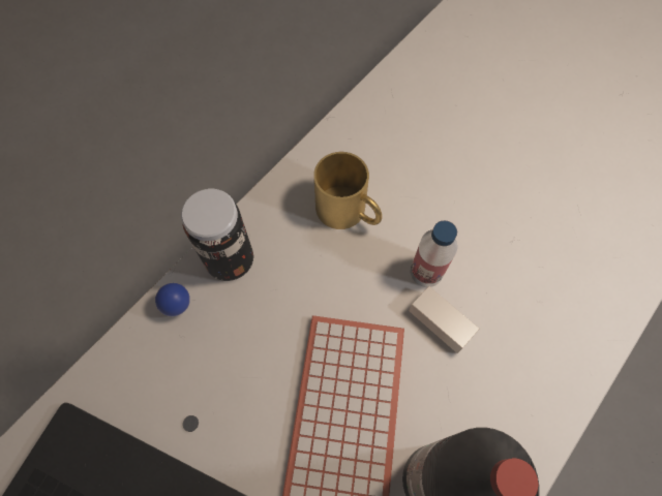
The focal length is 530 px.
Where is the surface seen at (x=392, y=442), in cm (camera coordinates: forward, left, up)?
(67.1, -7.8, -24.8)

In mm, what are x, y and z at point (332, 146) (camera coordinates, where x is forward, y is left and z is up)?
(870, -3, 168)

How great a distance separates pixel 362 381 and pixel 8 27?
6.926 ft

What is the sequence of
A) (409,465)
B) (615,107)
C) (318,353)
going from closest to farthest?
1. (409,465)
2. (318,353)
3. (615,107)

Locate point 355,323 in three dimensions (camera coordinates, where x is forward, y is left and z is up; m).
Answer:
(0.734, -0.034, -0.106)

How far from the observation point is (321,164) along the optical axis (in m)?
0.753

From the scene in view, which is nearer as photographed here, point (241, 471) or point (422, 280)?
point (241, 471)

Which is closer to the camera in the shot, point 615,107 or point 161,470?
point 161,470

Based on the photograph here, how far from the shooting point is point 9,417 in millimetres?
1444

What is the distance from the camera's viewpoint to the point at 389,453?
0.666 metres

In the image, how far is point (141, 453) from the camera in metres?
0.667

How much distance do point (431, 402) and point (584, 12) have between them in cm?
78.9

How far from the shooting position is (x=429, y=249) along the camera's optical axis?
0.676 meters

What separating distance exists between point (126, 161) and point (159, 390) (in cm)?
126.1

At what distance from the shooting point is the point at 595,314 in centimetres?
75.4

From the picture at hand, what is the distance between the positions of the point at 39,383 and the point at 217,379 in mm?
1033

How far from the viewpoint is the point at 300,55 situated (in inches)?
77.65

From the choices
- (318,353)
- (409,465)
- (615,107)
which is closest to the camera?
(409,465)

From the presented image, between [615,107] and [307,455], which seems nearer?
[307,455]

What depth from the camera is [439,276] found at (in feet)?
2.407

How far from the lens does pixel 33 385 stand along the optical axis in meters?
1.479

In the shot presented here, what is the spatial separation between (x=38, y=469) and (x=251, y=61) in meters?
1.624

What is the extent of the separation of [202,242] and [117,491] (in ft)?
1.062
